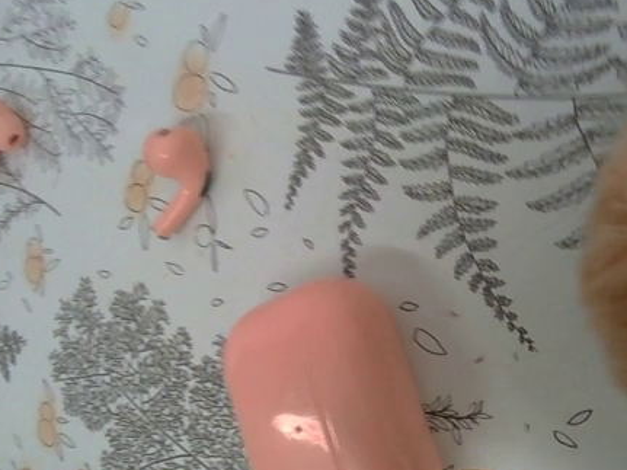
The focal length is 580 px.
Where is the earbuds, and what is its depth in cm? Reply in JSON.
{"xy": [172, 172], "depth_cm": 15.5}
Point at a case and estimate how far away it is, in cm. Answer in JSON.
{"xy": [333, 411], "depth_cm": 11.9}
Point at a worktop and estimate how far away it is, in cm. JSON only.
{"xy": [515, 31], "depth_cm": 11.6}
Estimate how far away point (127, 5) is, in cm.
17.8
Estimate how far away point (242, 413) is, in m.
0.134
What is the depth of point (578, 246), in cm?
11.1
